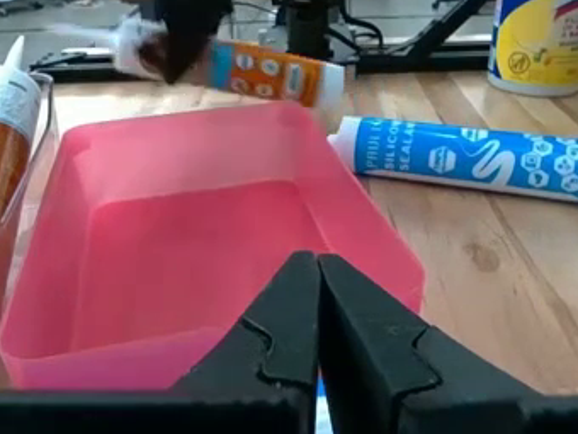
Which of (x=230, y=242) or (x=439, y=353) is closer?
(x=439, y=353)

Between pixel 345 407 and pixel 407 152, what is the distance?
0.39m

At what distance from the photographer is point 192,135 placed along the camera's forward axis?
1.466 feet

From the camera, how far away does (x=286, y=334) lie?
72 millimetres

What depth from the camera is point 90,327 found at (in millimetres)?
329

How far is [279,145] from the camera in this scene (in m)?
0.47

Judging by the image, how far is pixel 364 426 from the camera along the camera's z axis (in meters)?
0.07

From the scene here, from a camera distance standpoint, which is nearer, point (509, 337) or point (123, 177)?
point (509, 337)

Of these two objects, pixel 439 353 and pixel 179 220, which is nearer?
pixel 439 353

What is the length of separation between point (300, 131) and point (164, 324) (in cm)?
19.8

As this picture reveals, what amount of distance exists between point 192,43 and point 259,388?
41.6 cm

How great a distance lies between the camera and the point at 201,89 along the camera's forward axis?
0.71 meters

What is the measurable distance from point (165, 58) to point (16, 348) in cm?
27.7

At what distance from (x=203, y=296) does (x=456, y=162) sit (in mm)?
226

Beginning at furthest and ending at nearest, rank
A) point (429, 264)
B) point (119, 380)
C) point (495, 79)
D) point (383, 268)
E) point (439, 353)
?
point (495, 79) → point (429, 264) → point (383, 268) → point (119, 380) → point (439, 353)

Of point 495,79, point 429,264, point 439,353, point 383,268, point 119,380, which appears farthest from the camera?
point 495,79

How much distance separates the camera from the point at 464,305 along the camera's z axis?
1.111 feet

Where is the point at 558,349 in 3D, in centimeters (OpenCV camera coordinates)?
(14.7, 7.2, 30.7)

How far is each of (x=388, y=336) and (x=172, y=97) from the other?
65.6 centimetres

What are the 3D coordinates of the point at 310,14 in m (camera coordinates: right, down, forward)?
(0.026, -0.256, 0.685)

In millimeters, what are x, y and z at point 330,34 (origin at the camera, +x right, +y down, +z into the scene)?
(55, -245, 729)

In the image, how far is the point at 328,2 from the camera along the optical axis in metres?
0.68

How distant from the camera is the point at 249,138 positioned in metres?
0.46
